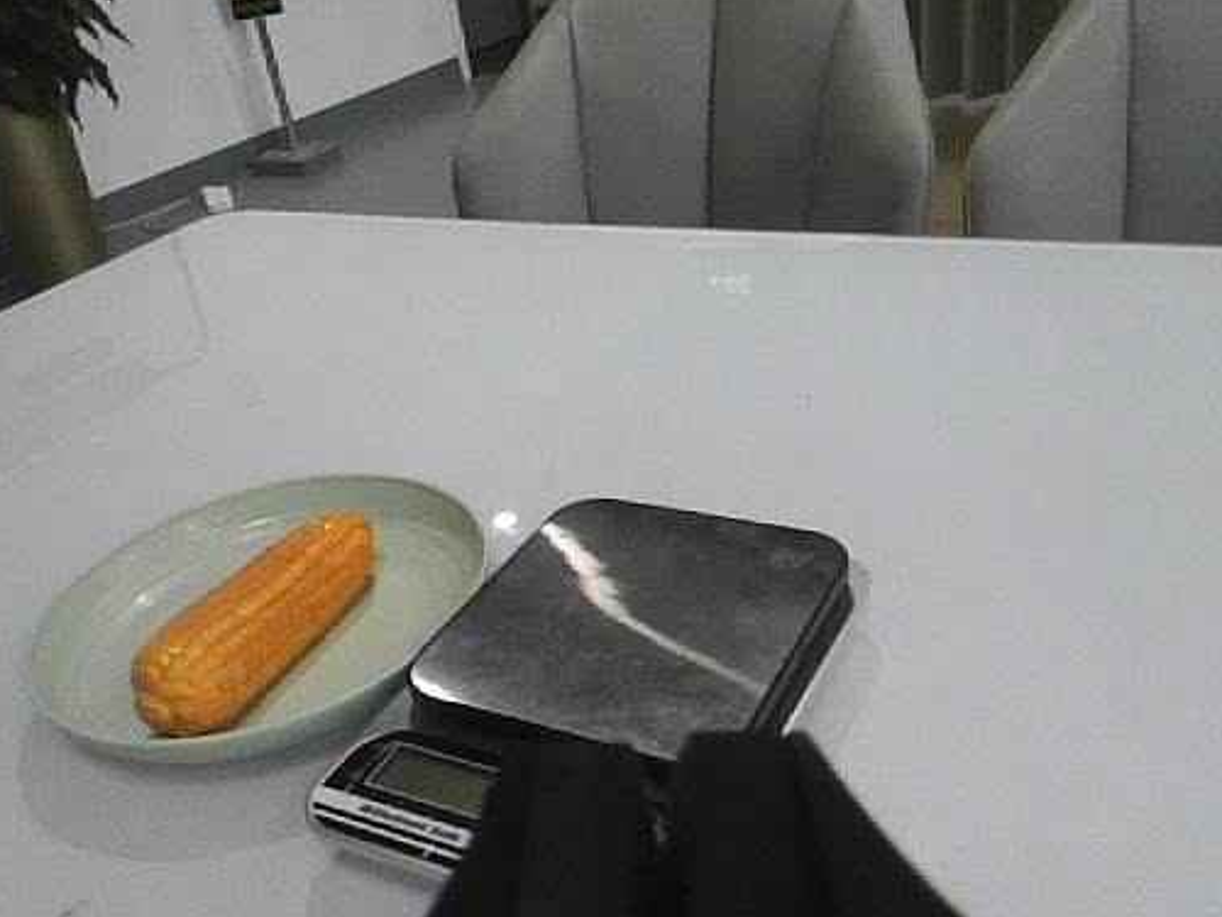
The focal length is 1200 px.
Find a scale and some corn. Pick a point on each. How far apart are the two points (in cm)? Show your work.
Scale: at (641, 627), depth ≈ 45.1 cm
Corn: at (223, 651), depth ≈ 47.2 cm
Difference across the image ≈ 16.3 cm
Depth difference = 47.2 - 45.1 = 2.1 cm
Straight-line distance = √(difference across the image² + depth difference²) = √(16.3² + 2.1²) = 16.4 cm
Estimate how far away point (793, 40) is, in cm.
115.6
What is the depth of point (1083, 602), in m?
0.492
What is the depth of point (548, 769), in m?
0.106
